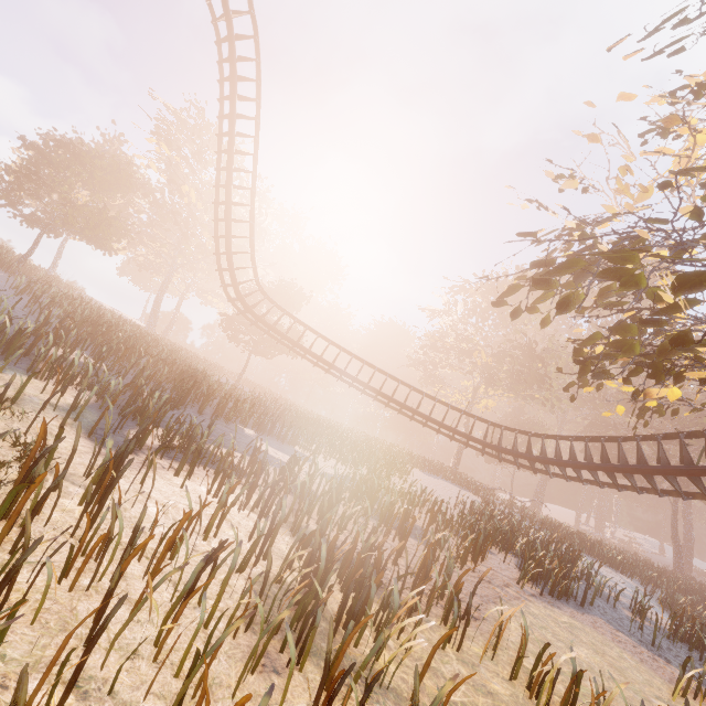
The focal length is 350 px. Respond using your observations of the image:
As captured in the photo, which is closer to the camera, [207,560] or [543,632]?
[207,560]

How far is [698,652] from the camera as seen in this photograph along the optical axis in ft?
42.0

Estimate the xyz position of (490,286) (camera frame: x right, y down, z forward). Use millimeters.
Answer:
(14991, -7285, 38531)

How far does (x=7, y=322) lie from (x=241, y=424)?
31.1 feet

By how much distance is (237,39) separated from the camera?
1830 centimetres

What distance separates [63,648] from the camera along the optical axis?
263cm

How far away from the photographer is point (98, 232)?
28078mm

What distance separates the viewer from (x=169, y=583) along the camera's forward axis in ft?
14.9

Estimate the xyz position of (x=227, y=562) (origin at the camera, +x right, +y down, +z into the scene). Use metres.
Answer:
(-2.02, 3.37, 5.70)

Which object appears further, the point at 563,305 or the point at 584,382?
the point at 584,382

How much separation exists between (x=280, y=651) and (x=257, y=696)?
27.5 inches

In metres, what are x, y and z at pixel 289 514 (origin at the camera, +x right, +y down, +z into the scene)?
(-1.45, 3.70, 8.08)

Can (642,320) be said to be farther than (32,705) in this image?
Yes

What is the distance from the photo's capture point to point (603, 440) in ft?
51.3

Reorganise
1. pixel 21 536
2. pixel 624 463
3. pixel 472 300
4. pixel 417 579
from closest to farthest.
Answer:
pixel 21 536 → pixel 417 579 → pixel 624 463 → pixel 472 300

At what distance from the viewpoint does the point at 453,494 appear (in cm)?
2784

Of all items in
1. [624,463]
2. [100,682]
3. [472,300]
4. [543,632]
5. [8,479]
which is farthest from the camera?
[472,300]

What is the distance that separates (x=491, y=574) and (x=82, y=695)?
10.9 metres

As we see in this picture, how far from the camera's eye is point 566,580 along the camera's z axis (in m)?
12.3

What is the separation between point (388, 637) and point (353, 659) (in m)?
0.69

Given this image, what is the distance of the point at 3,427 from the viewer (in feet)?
21.2

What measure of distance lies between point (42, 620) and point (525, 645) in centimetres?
705

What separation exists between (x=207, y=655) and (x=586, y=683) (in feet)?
26.7
